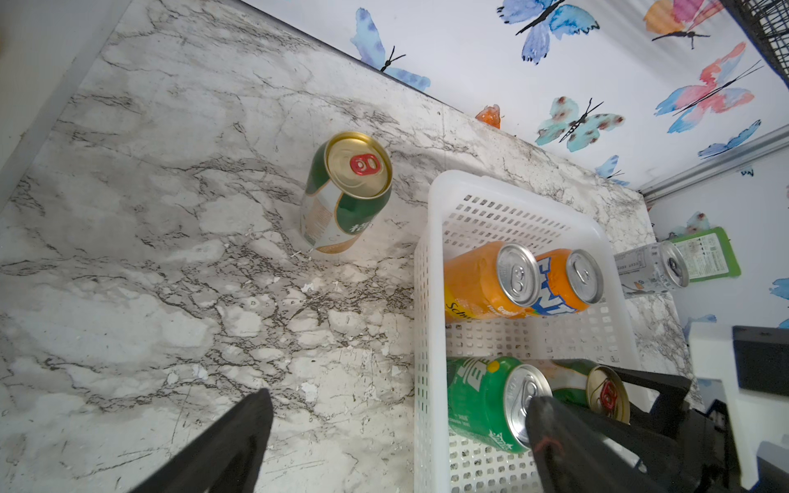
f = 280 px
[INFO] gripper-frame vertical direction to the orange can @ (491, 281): Down.
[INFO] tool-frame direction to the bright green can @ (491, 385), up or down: Down.
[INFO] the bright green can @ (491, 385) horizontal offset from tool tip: 68 mm right.
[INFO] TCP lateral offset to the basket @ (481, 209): 90 mm right.
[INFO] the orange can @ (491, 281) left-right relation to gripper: Right.
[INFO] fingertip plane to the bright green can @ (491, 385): 77 mm.
